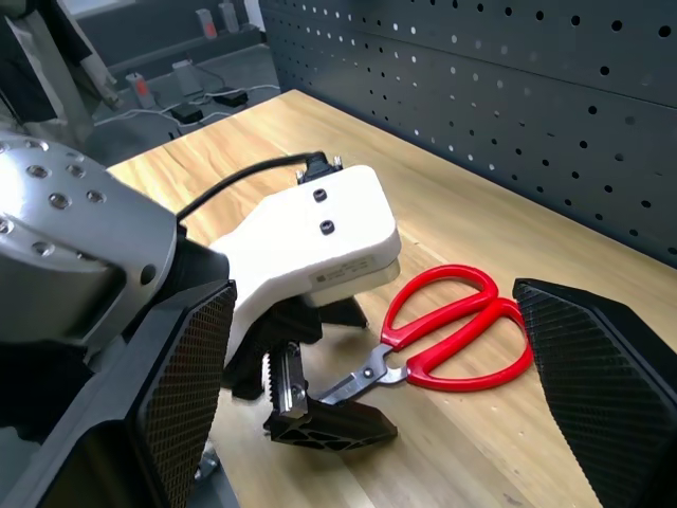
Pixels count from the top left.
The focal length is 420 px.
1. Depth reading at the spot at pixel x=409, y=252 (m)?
approximately 0.317 m
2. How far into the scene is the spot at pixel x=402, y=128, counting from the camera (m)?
approximately 0.434 m
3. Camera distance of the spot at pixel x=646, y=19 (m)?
approximately 0.207 m
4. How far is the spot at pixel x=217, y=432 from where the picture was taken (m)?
approximately 0.241 m
